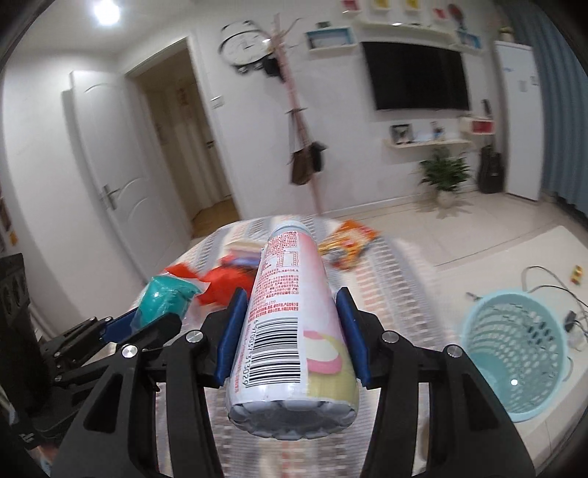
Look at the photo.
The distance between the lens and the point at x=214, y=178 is 10.8 ft.
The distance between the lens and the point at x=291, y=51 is 4.3 ft.
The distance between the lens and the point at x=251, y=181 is 6.2 ft.
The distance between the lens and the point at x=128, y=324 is 0.4 ft.
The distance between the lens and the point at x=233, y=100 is 5.0 ft.
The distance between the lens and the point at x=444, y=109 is 4.7 ft.
